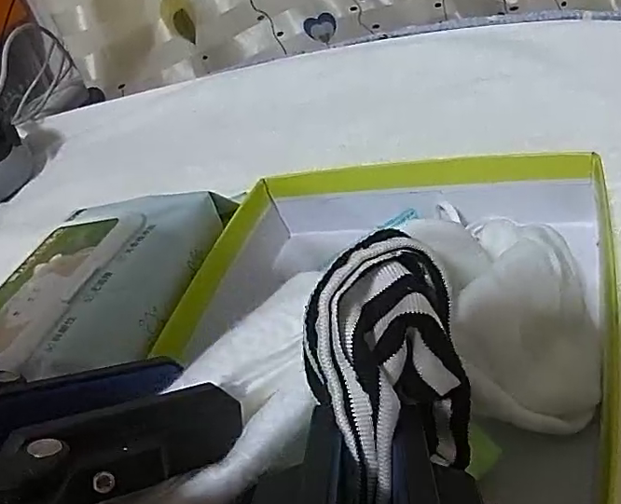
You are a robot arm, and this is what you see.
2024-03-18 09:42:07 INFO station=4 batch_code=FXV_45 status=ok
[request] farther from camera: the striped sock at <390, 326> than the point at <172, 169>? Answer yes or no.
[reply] no
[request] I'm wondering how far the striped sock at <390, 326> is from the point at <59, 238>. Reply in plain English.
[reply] 0.180 metres or so.
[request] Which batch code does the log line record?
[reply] The batch code recorded is FXV_45.
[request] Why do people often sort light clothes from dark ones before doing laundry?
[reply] They do it so dye from the dark clothes doesn't stain the light ones.
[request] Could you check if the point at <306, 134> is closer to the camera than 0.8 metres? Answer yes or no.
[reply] yes
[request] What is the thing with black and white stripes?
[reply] Bunched-up knitted fabric, possibly a sock
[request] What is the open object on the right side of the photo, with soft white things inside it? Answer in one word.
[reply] Box
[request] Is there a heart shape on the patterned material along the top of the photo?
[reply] Yes, there is a heart shape on it.
